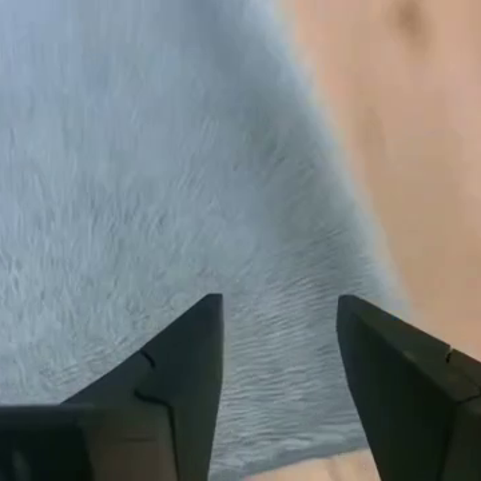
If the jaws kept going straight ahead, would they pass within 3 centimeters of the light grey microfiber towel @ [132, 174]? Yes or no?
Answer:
no
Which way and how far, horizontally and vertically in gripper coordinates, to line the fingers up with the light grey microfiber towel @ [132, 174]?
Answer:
Shift 5.4 centimeters left and 2.1 centimeters up.
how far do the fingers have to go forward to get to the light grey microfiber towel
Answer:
Something like 6.4 centimeters.
